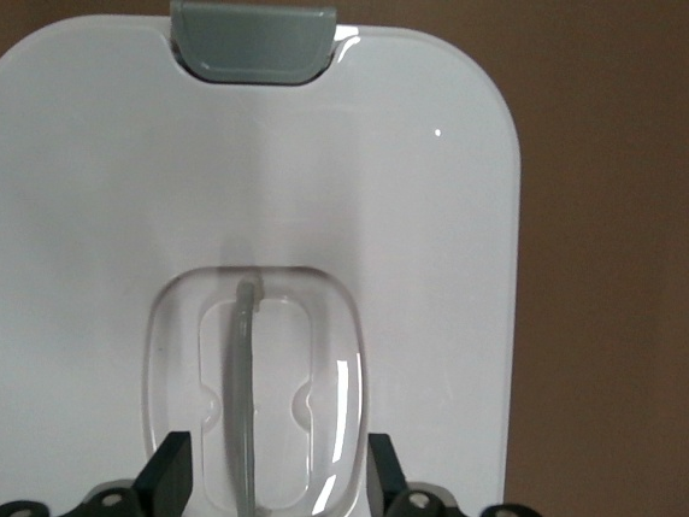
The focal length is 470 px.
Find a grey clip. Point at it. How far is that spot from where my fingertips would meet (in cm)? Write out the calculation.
Where the fingertips would meet: at (278, 471), depth ≈ 16.4 cm
Grey clip: at (227, 42), depth ≈ 18.0 cm
Ahead = object depth − fingertip depth = 18.0 − 16.4 = 1.6 cm
Right of the fingertips ≈ -2.1 cm
Down from the fingertips ≈ -16.0 cm
Total distance = √(ahead² + right² + down²) = √(1.6² + (-2.1)² + (-16.0)²) = 16.2 cm
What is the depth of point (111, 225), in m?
0.187
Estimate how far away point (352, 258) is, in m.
0.197
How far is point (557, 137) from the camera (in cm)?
36.0
